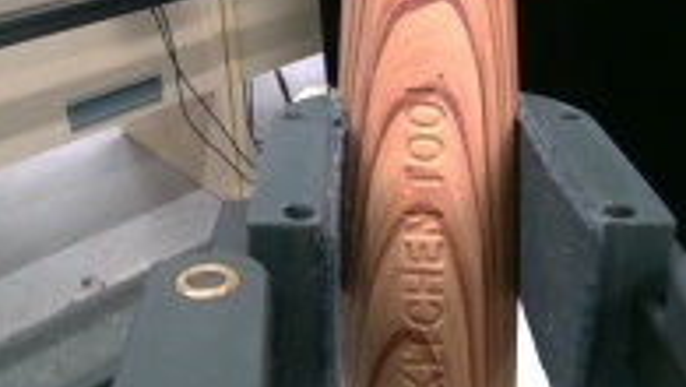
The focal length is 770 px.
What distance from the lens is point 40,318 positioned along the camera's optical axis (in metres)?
1.62

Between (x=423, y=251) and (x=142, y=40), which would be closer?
(x=423, y=251)

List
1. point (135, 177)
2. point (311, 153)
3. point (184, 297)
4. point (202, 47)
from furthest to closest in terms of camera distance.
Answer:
point (135, 177) > point (202, 47) > point (311, 153) > point (184, 297)

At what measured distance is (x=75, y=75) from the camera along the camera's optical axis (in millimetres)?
1511

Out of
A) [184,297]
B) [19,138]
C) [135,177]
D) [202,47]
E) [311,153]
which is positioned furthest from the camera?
[135,177]

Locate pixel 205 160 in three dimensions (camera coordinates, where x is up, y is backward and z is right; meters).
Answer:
(0.088, -1.943, -0.348)

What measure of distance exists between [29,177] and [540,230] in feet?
7.16

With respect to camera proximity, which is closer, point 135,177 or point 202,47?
point 202,47

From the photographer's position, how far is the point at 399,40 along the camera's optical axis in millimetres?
93

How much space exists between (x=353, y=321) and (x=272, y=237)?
2.6 cm

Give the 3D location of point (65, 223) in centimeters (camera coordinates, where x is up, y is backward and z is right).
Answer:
(-7.1, -190.2, -68.6)

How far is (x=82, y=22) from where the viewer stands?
1.11 metres

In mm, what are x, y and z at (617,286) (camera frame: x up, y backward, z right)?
(-9, -76, 27)

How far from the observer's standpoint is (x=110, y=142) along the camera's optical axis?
87.96 inches

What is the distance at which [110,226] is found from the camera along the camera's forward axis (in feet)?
6.16

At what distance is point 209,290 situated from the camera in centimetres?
6.9

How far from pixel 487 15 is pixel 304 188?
3.2cm

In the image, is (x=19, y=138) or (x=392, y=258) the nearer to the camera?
(x=392, y=258)

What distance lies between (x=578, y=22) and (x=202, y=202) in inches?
43.32

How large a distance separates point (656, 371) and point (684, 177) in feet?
3.96

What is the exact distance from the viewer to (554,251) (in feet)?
0.28

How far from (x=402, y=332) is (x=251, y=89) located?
175.8cm

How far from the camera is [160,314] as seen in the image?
2.58 inches
